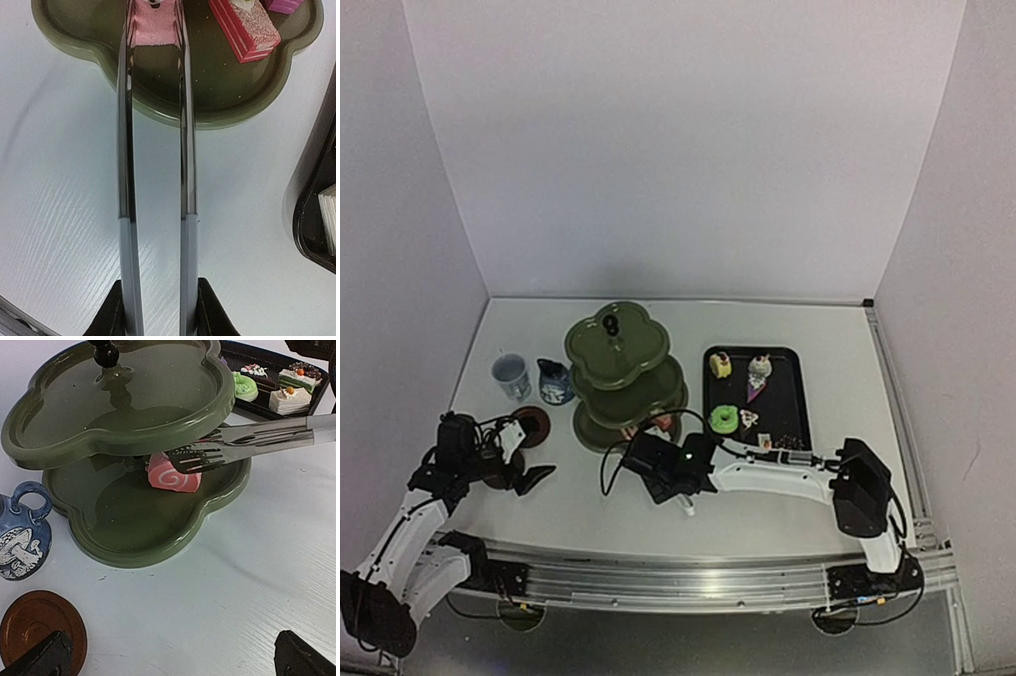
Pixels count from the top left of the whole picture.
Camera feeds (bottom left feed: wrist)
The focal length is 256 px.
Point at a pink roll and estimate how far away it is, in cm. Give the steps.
Location: (173, 474)
Endpoints: (148, 464), (196, 491)
Span in the image = √((196 - 148)² + (491 - 464)²) = 55 px
Physical span ≈ 6.2 cm
Distance = focal length · physical span / span in the image = 256 · 6.2 / 55 = 28.9 cm
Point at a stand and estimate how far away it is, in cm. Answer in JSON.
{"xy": [114, 441], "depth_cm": 16.5}
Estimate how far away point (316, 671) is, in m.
0.06
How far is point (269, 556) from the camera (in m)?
0.25
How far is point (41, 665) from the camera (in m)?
0.07
